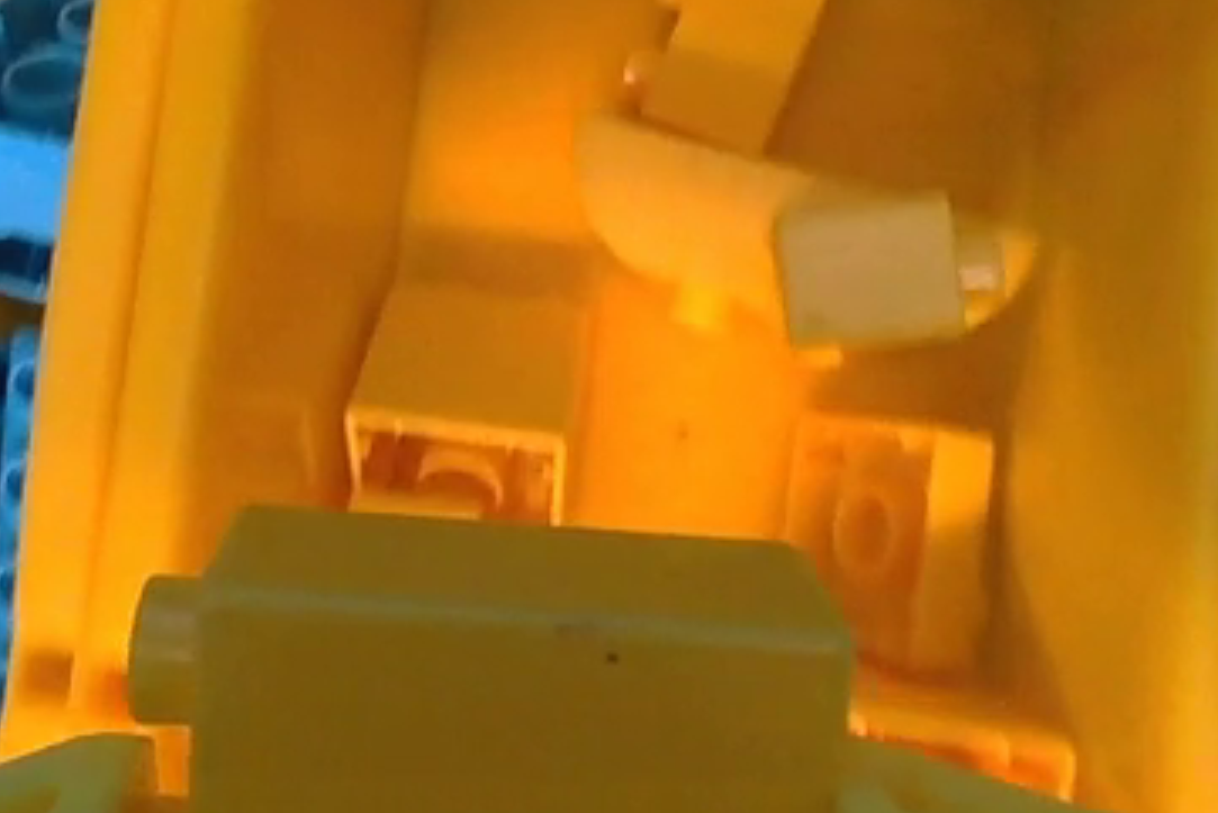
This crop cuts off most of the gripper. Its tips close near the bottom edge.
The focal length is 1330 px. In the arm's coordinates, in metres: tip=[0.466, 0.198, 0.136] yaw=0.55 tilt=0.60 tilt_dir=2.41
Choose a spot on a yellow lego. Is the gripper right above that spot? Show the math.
Yellow lego: at (517, 787)
Spot straight below the gripper: (463, 800)
Error right in the picture ≈ 0.006 m
Error up in the picture ≈ 0.004 m
Picture right, in the arm's axes = (cos(yaw), sin(yaw)) = (cos(0.55), sin(0.55)) = (0.853, 0.523)
Picture up, in the arm's axes = (-sin(yaw), cos(yaw)) = (-0.523, 0.853)
Move = error right × picture right + error up × picture up = 0.006 × (0.853, 0.523) + 0.004 × (-0.523, 0.853) = (0.003, 0.007) m
New position = tip + move = (0.466, 0.198) + (0.003, 0.007) = (0.469, 0.205) m
Length of the move = √(0.003² + 0.007²) = 0.008 m
Lined up (within 0.02 m)? 0.008 < 0.02, so yes
